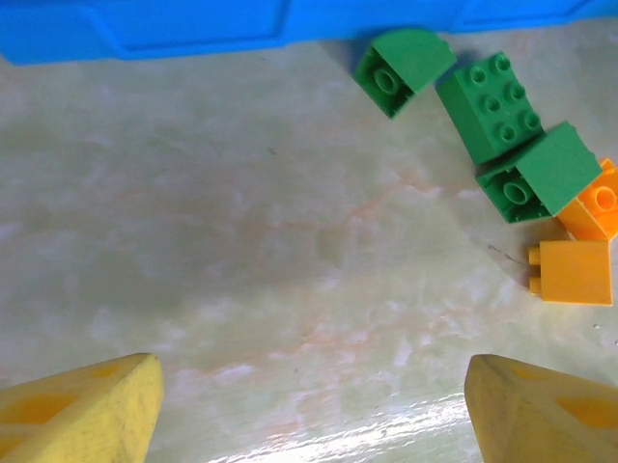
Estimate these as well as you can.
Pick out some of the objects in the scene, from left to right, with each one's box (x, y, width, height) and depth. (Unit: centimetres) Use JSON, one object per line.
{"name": "green toy block", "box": [354, 29, 102, 89], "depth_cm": 17.1}
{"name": "green toy block", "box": [437, 52, 106, 114], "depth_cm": 19.0}
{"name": "green toy block", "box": [477, 123, 126, 100], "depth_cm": 17.7}
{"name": "orange toy block", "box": [529, 241, 83, 65], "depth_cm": 18.6}
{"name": "orange toy block", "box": [557, 159, 61, 81], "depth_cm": 19.6}

